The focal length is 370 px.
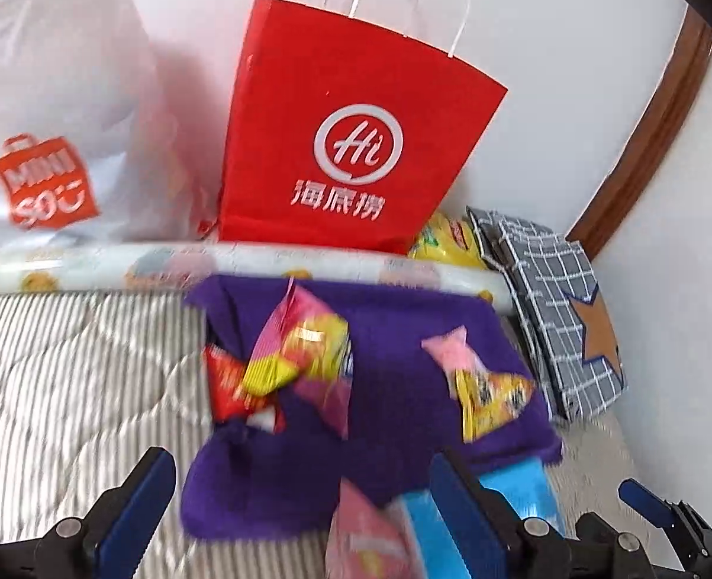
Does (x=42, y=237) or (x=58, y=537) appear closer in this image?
(x=58, y=537)

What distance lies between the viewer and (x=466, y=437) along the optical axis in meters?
0.319

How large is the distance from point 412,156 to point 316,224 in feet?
0.409

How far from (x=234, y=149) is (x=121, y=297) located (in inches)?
6.80

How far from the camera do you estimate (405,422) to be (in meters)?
0.306

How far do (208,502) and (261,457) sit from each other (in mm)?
65

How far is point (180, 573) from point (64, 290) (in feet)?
0.863

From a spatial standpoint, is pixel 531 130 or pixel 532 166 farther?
pixel 532 166

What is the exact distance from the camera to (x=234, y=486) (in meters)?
0.187

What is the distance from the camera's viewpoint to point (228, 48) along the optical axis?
1.010ft

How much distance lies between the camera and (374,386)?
322 millimetres

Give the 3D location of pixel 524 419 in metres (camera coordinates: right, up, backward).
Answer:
(0.187, -0.131, -0.348)

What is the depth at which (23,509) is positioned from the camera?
0.131 metres

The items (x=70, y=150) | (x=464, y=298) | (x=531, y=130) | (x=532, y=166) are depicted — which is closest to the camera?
(x=70, y=150)

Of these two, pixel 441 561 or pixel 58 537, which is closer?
pixel 58 537

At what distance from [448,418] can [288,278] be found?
20.2 centimetres

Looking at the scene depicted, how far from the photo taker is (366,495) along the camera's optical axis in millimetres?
241

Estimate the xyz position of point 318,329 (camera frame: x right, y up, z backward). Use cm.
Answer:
(-2.7, -2.9, -26.4)

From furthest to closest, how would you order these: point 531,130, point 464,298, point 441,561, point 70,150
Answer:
1. point 531,130
2. point 464,298
3. point 70,150
4. point 441,561

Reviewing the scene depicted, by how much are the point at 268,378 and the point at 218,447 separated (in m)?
0.064

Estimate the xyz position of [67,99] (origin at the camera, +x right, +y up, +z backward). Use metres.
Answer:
(-0.187, 0.146, -0.168)

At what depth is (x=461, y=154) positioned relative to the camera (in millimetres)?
350

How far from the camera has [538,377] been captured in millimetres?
417
